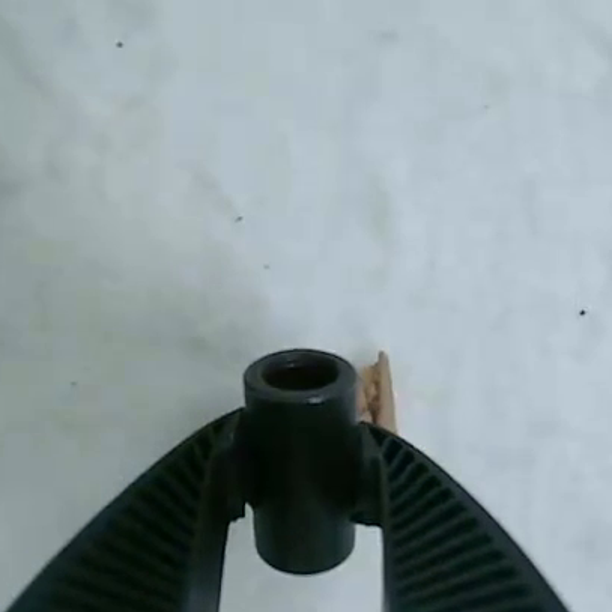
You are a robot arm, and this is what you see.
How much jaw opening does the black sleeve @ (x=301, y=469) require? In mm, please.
24
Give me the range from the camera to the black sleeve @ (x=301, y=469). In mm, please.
115
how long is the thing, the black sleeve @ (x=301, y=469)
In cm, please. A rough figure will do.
4
